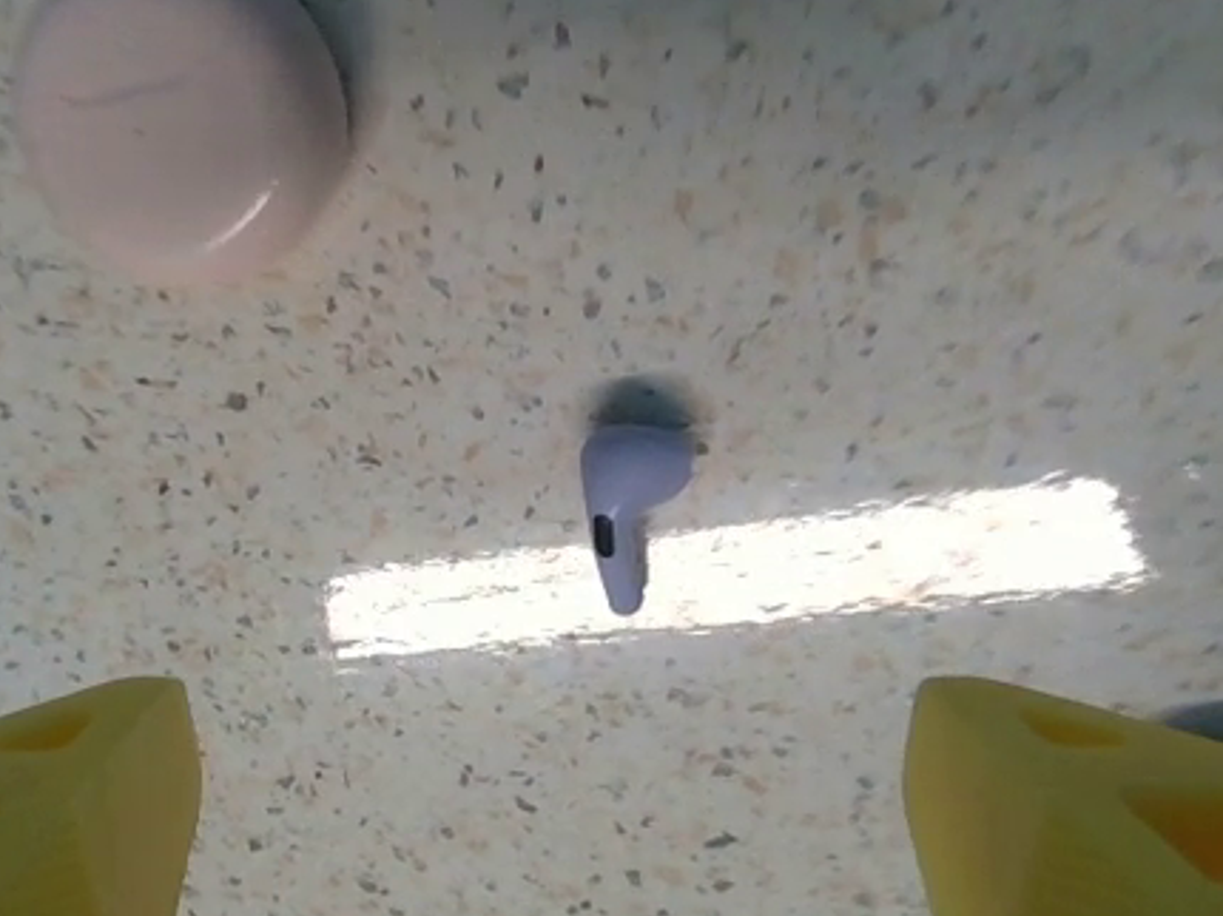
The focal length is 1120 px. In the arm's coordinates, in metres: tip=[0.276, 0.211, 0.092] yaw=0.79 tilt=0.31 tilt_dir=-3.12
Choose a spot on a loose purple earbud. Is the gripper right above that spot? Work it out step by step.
Loose purple earbud: pixel (621, 496)
Going straight down, the gripper lands at: (660, 438)
Error right in the image: about -0.005 m
Error up in the image: about -0.008 m
Image right, in the arm's axes = (cos(yaw), sin(yaw)) = (cos(0.79), sin(0.79)) = (0.704, 0.710)
Image up, in the arm's axes = (-sin(yaw), cos(yaw)) = (-0.710, 0.704)
Move = error right * image right + error up * image up = -0.005 * (0.704, 0.710) + (-0.008) * (-0.710, 0.704) = (0.002, -0.009) m
Goal = tip + move = (0.276, 0.211) + (0.002, -0.009) = (0.278, 0.202) m
Length of the move = sqrt(0.002^2 + (-0.009)^2) = 0.009 m
Lined up (within 0.02 m)? 0.009 < 0.02, so yes
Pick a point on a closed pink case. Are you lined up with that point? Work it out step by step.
Closed pink case: pixel (183, 112)
Going straight down, the gripper lands at: (660, 438)
Error right in the image: about -0.063 m
Error up in the image: about 0.048 m
Image right, in the arm's axes = (cos(yaw), sin(yaw)) = (cos(0.79), sin(0.79)) = (0.704, 0.710)
Image up, in the arm's axes = (-sin(yaw), cos(yaw)) = (-0.710, 0.704)
Move = error right * image right + error up * image up = -0.063 * (0.704, 0.710) + 0.048 * (-0.710, 0.704) = (-0.078, -0.011) m
Goal = tip + move = (0.276, 0.211) + (-0.078, -0.011) = (0.198, 0.200) m
Length of the move = sqrt((-0.078)^2 + (-0.011)^2) = 0.079 m
Lined up (within 0.02 m)? 0.079 >= 0.02, so no
